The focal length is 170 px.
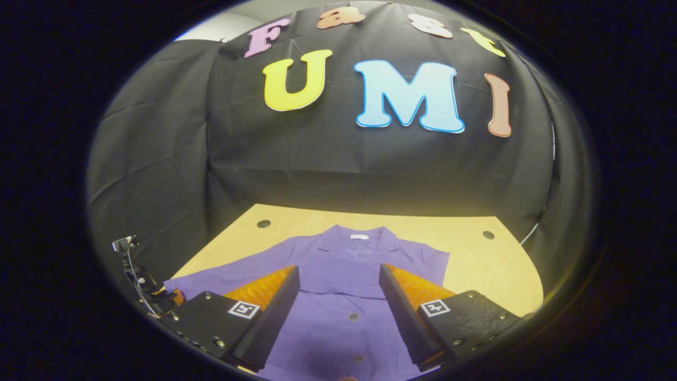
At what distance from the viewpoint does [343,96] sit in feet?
1.569

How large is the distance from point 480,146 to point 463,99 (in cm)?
19.6

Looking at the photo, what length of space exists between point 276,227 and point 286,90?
57.1cm

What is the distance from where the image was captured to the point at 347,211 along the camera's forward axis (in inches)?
25.91

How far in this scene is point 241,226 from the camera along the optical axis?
558mm

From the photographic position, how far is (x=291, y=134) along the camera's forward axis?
1.867 feet

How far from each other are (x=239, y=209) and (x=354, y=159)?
68.5 cm

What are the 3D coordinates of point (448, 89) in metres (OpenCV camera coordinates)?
(0.348, -0.382, 0.356)

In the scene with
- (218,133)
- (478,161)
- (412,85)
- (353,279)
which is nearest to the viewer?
(353,279)

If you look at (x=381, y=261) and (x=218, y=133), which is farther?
(x=218, y=133)

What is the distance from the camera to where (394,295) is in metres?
0.098

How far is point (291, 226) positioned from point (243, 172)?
0.388 m

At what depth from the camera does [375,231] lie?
526 mm

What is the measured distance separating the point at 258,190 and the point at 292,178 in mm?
203

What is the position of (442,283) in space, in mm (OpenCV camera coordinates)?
(237, 232, 290)

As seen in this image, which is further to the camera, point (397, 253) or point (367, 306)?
point (397, 253)

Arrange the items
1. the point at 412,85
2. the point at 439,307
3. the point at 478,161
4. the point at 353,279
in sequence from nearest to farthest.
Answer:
the point at 439,307, the point at 353,279, the point at 412,85, the point at 478,161

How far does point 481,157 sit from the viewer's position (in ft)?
1.454

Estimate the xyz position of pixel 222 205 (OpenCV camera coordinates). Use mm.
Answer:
(-697, 67, 835)

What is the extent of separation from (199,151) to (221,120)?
12.70 inches

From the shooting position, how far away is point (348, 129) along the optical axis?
523 millimetres

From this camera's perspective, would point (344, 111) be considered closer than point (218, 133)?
Yes

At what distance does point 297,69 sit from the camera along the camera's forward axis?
1.460 ft
